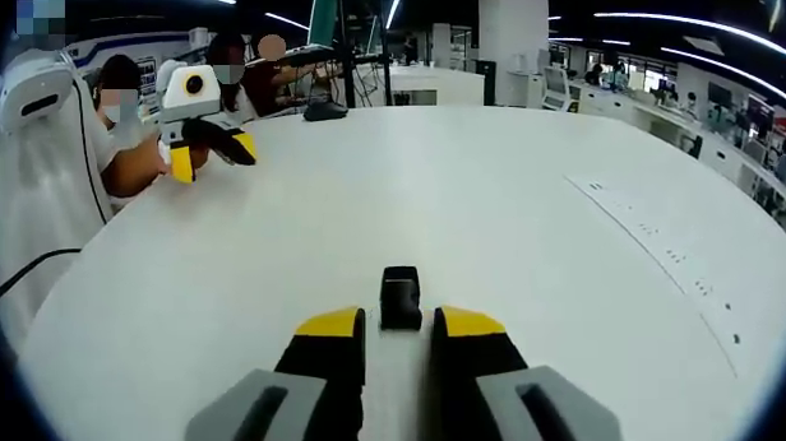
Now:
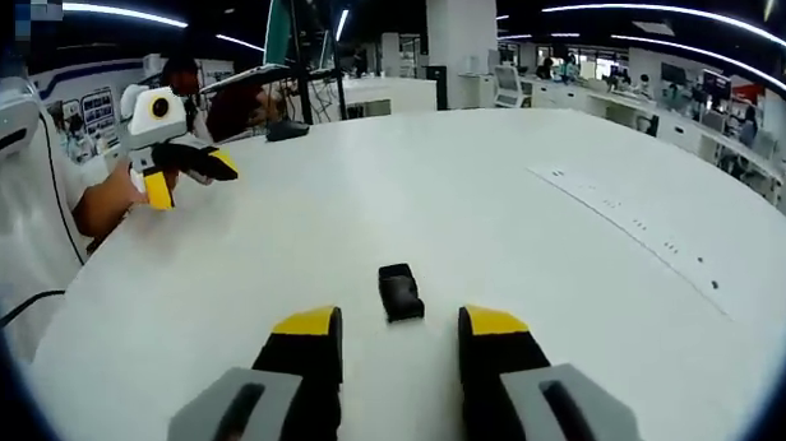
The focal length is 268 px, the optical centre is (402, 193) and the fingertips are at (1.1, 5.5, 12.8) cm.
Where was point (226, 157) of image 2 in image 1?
[248, 142]
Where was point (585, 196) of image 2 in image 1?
[621, 216]
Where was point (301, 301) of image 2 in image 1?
[318, 293]
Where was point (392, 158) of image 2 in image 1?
[426, 149]
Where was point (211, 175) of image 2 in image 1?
[233, 157]
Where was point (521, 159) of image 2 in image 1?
[559, 166]
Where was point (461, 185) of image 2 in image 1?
[493, 186]
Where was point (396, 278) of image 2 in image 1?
[402, 281]
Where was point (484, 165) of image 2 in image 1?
[520, 167]
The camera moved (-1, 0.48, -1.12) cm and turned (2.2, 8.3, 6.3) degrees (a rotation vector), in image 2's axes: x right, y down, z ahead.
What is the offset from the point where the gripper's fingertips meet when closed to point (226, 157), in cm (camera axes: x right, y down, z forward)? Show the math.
In image 1: (248, 142)
Lens distortion: too large to triangulate
Estimated depth ≈ 23.2 cm
Right of the camera ≈ -18.2 cm
Down from the camera ≈ -3.7 cm
From the fingertips = (right, down, depth) - fingertips = (-18.2, -3.7, 23.2) - (1.1, 5.5, 12.8) = (-19.3, -9.2, 10.4) cm
If I closed now, would that point be between the fingertips? no
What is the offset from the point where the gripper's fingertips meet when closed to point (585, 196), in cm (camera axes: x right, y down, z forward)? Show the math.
In image 1: (621, 216)
Lens distortion: too large to triangulate
Estimated depth ≈ 23.1 cm
Right of the camera ≈ 18.9 cm
Down from the camera ≈ 0.4 cm
From the fingertips = (right, down, depth) - fingertips = (18.9, 0.4, 23.1) - (1.1, 5.5, 12.8) = (17.8, -5.1, 10.3) cm
If I closed now, would that point be between the fingertips? no
